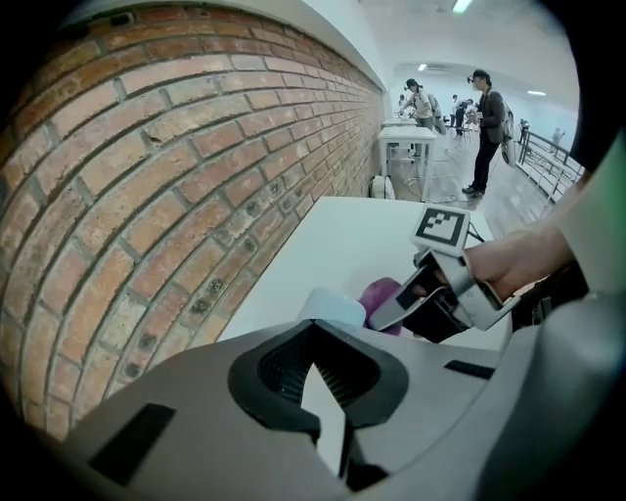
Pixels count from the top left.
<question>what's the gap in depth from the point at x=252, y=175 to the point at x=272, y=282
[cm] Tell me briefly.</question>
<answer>5.8 cm.</answer>
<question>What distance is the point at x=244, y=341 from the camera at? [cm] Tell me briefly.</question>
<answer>That's 7.3 cm.</answer>
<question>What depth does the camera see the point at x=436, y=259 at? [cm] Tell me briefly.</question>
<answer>Depth: 13.4 cm.</answer>
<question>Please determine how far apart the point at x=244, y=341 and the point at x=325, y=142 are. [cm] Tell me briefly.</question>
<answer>Best guess: 73.5 cm.</answer>
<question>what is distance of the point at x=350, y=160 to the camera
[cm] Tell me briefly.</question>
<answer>87.4 cm or so.</answer>
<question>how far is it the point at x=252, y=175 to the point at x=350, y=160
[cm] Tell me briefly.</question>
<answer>approx 79.1 cm</answer>
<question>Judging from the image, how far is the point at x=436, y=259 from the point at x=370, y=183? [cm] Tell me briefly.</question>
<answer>My estimate is 158.1 cm.</answer>
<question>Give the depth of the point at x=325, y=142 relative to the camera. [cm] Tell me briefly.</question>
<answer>57.4 cm.</answer>
